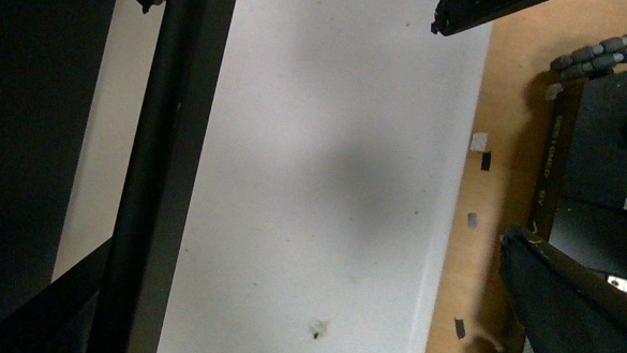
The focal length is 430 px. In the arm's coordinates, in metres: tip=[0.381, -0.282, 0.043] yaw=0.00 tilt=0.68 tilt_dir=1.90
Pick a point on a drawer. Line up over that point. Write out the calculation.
Drawer: at (348, 187)
Spot straight below the gripper: (358, 197)
Offset right in the image ~ -0.005 m
Offset up in the image ~ 0.005 m
Image right, in the arm's axes = (cos(yaw), sin(yaw)) = (cos(0.00), sin(0.00)) = (1.000, 0.000)
Image up, in the arm's axes = (-sin(yaw), cos(yaw)) = (0.000, 1.000)
Move = offset right * image right + offset up * image up = -0.005 * (1.000, 0.000) + 0.005 * (0.000, 1.000) = (-0.005, 0.005) m
New position = tip + move = (0.381, -0.282) + (-0.005, 0.005) = (0.376, -0.277) m
Distance to move = sqrt((-0.005)**2 + 0.005**2) = 0.007 m
Lined up before moving (within 0.02 m)? 0.007 < 0.02, so yes
